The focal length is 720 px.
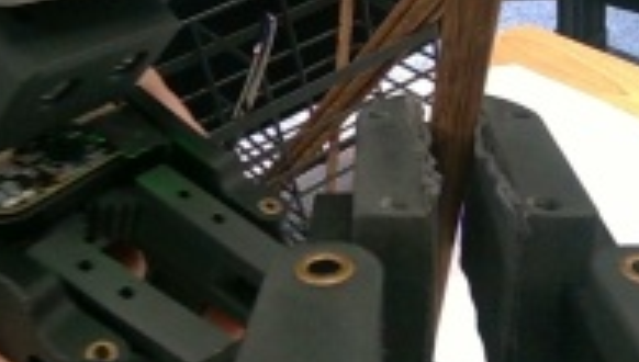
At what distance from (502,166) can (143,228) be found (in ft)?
0.350

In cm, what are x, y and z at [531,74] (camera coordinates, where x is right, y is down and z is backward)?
(16.3, -8.2, -53.3)

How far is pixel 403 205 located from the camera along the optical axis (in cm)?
7.9

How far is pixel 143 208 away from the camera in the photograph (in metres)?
0.170

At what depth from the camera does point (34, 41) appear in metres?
0.136

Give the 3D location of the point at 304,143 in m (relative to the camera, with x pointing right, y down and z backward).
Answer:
(-0.007, -0.021, -0.378)

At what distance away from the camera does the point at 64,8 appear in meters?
0.143

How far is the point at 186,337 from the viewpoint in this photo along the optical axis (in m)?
0.137

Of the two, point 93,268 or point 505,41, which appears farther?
point 505,41

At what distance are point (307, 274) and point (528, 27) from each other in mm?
606

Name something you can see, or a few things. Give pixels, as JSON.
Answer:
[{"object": "basket", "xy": [317, 74]}]

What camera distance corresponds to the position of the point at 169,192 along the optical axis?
0.170 metres

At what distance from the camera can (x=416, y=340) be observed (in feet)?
0.267

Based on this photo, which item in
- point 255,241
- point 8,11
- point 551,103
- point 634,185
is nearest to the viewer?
point 8,11

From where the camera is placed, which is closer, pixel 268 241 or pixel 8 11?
pixel 8 11

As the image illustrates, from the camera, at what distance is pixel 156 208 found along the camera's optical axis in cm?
16.9

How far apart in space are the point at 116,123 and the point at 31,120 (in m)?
0.030

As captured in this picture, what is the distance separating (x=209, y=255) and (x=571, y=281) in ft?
0.339
